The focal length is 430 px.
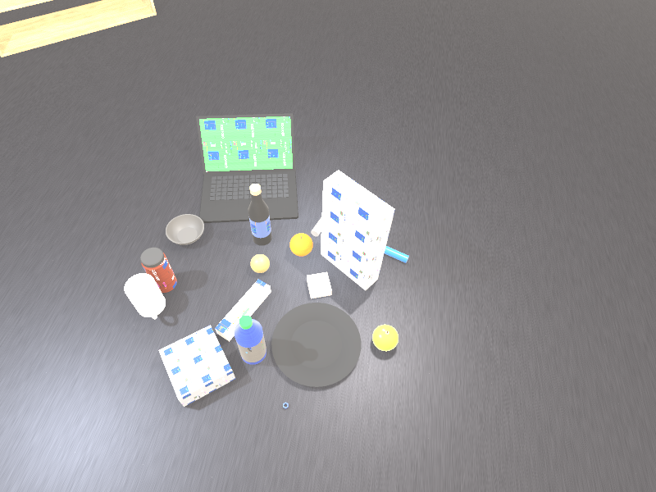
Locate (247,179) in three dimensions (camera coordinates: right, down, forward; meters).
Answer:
(-0.282, -0.233, 1.504)

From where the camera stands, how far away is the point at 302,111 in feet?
5.762

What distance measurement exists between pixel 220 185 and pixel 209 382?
702 millimetres

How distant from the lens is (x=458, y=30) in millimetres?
2189

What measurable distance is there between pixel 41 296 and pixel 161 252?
0.395m

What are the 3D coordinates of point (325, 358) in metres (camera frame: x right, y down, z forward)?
(-0.008, 0.299, 1.140)

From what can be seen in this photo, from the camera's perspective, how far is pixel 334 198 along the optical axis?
3.595 ft

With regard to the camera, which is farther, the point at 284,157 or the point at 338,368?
the point at 284,157

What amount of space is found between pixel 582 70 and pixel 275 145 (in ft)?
5.071

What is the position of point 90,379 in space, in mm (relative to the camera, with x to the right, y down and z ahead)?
(-601, 337, 1090)

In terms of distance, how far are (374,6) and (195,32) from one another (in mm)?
953

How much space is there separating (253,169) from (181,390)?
2.610ft

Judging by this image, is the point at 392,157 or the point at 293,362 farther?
the point at 392,157

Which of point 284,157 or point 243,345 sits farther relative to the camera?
point 284,157

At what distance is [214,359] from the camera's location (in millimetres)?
1070

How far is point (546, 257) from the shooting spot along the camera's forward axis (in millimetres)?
1368

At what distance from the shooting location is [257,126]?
1.464 meters

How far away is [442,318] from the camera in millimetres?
1226

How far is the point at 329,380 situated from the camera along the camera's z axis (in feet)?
3.595

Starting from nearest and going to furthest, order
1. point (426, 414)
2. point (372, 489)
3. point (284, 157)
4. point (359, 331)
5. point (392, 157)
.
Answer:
point (372, 489) → point (426, 414) → point (359, 331) → point (284, 157) → point (392, 157)

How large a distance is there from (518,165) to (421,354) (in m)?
0.882

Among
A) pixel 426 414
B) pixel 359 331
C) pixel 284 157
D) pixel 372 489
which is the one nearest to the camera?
pixel 372 489

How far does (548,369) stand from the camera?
1149mm
